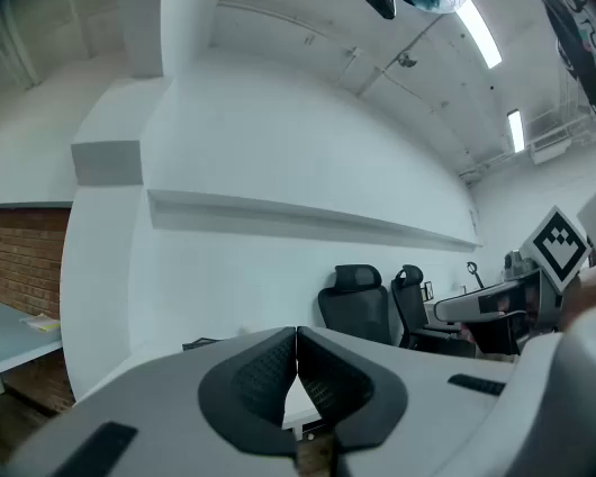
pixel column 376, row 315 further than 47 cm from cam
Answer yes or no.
Yes.
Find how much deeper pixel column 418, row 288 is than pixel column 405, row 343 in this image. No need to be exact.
Something like 33 cm.
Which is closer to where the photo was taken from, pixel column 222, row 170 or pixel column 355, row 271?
Pixel column 222, row 170.
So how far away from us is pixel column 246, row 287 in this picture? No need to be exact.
Roughly 88 cm from the viewpoint.
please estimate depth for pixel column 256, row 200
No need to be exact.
Pixel column 256, row 200 sits about 87 cm away.
